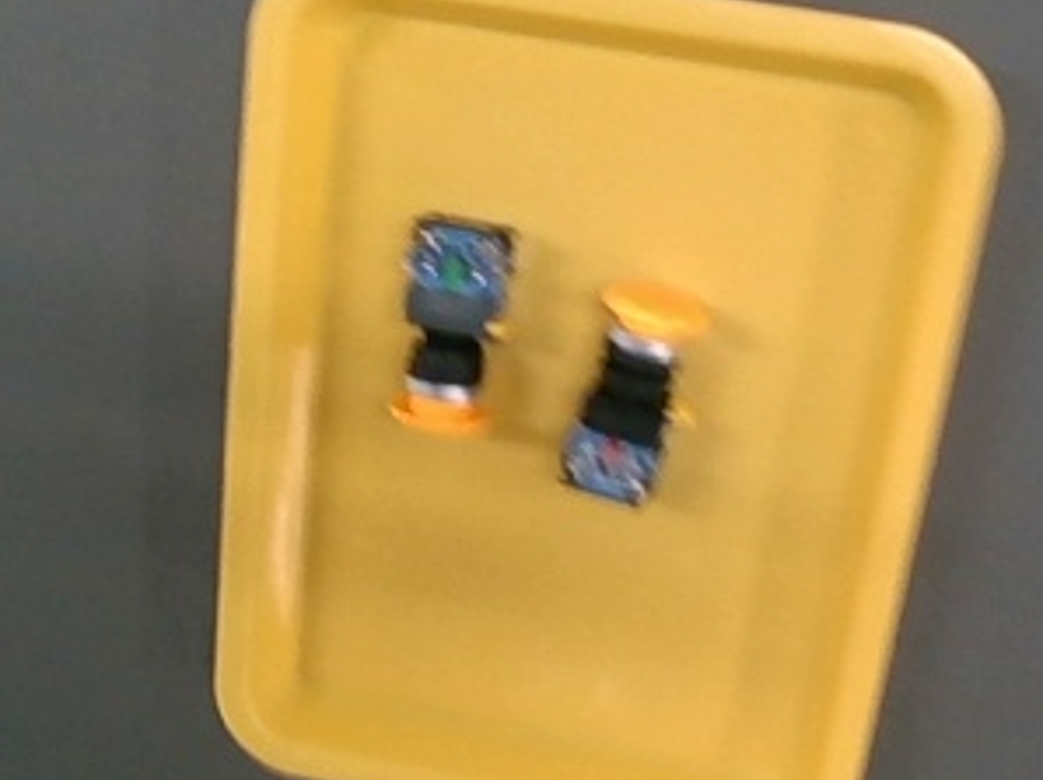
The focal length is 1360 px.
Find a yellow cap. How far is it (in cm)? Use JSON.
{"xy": [659, 313], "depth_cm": 48.9}
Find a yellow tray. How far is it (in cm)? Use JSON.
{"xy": [456, 634], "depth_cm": 56.9}
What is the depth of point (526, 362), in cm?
53.3
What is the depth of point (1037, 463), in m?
0.52
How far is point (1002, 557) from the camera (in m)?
0.53
